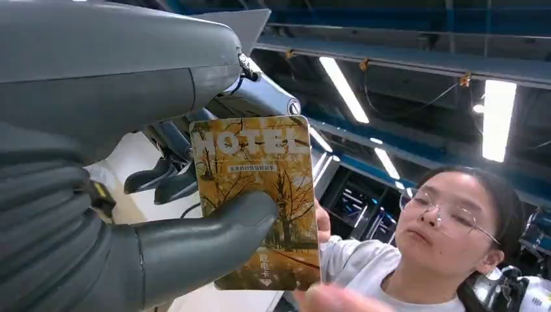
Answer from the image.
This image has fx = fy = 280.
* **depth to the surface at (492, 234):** 40.1 centimetres
